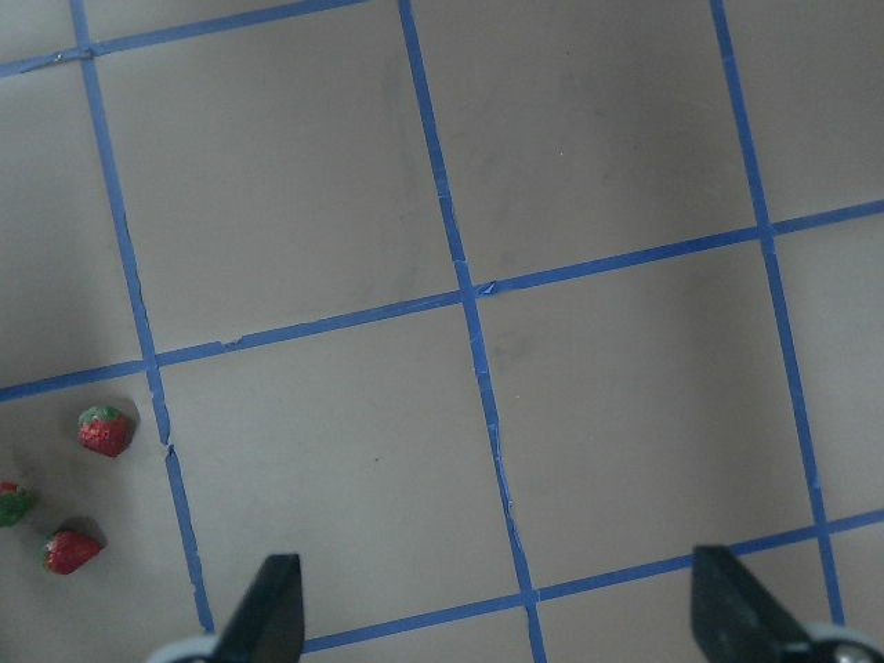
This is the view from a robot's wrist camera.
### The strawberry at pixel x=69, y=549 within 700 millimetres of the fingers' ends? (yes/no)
yes

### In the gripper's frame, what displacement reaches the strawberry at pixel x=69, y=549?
283 millimetres left, then 128 millimetres down, then 283 millimetres forward

